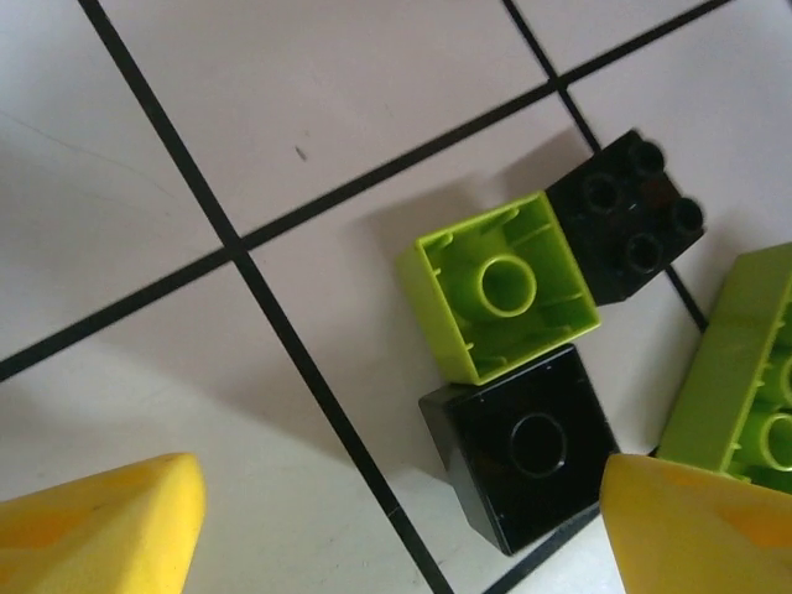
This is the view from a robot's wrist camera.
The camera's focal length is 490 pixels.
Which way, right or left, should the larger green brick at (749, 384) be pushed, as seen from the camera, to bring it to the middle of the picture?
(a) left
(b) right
a
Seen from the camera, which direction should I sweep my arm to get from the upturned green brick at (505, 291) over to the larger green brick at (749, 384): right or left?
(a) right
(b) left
a
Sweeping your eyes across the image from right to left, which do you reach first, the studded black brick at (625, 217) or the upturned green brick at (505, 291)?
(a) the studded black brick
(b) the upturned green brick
a
